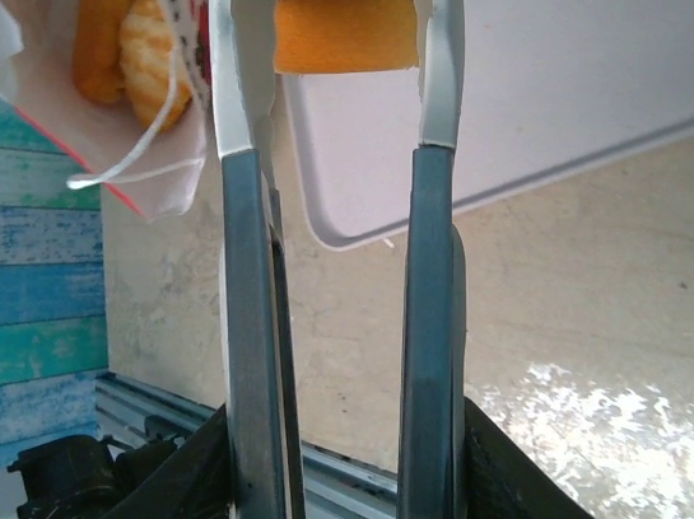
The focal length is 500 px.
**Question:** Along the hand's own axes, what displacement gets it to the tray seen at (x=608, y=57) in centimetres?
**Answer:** right by 10.8 cm, up by 5.0 cm, forward by 15.2 cm

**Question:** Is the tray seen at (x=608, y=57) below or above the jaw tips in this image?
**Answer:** above

